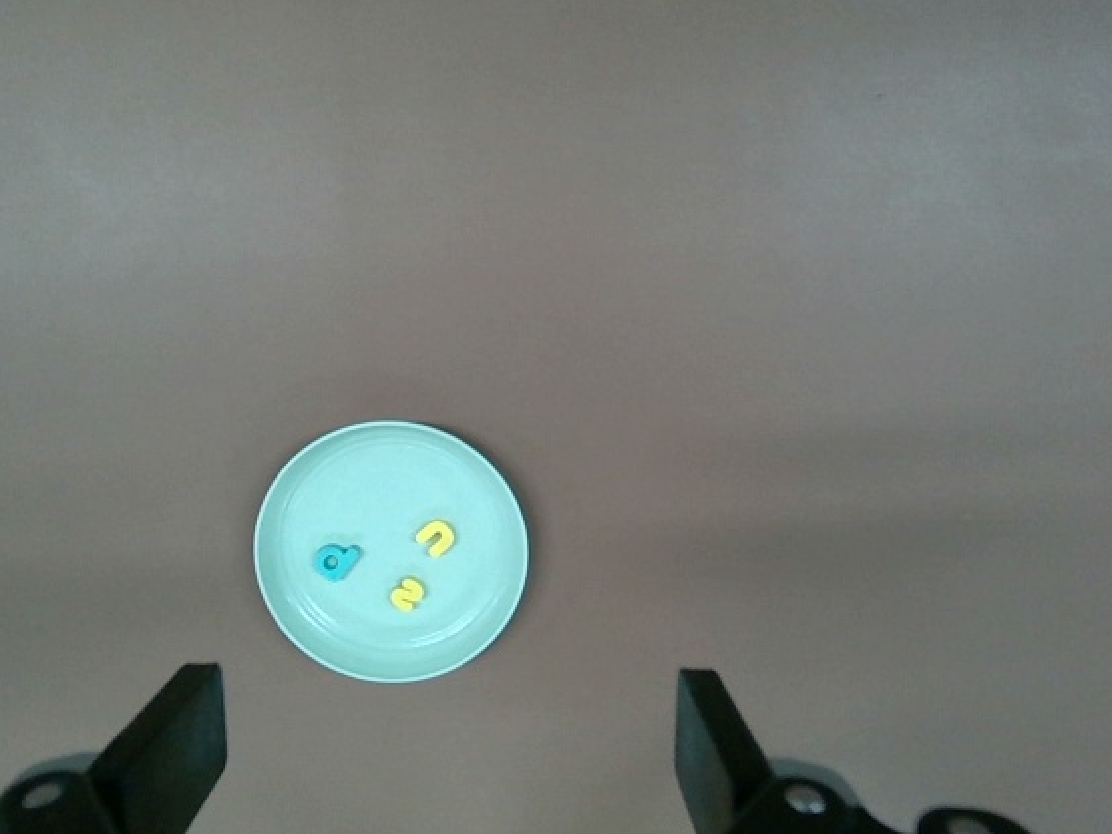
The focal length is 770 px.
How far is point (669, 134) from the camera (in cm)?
53.6
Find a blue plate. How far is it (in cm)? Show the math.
Pixel: (386, 606)
Edges: (255, 552), (528, 552)
Apparent span = 528 - 255 = 273 px
Real span ≈ 19.8 cm
Depth = focal length · real span / apparent span = 770 · 19.8 / 273 = 55.8 cm
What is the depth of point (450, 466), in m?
0.564
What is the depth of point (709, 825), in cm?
12.4
